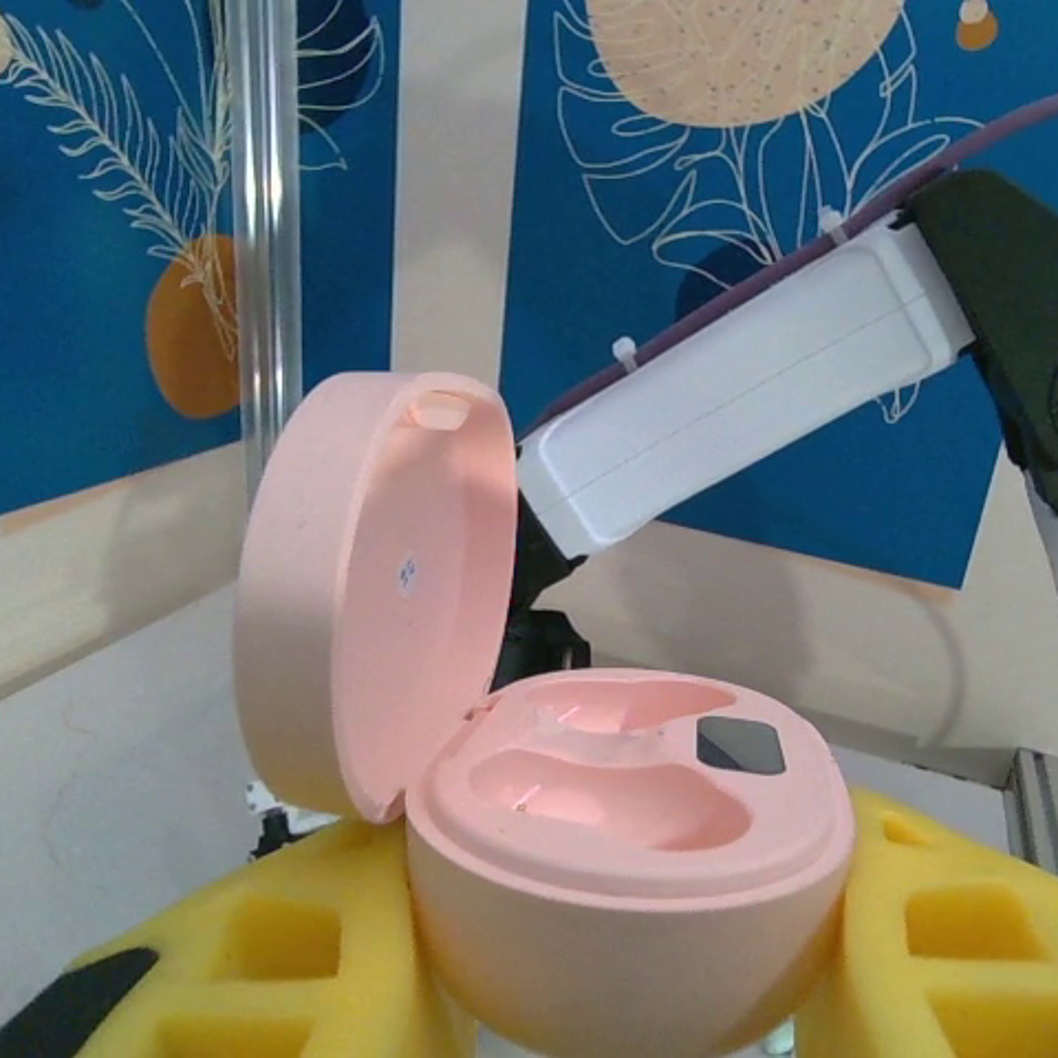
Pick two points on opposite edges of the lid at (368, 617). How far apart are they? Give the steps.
True size ≈ 3.6 cm
Edge pixels: (341, 812), (404, 375)
Apparent size = √((404 − 341)² + (812 − 375)²) = 442 px
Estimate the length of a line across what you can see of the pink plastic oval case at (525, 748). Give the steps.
True size ≈ 5.8 cm
Edge pixels: (266, 475), (782, 1019)
Apparent size = √((782 − 266)² + (1019 − 475)²) = 750 px
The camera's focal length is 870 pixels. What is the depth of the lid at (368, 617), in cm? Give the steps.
Depth = focal length × true size / apparent size = 870 × 3.6 / 442 = 7.1 cm
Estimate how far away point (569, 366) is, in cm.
75.1
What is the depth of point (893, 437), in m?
0.677
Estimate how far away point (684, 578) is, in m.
0.772
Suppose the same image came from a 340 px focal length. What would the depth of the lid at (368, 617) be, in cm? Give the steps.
Depth = focal length × true size / apparent size = 340 × 3.6 / 442 = 2.8 cm
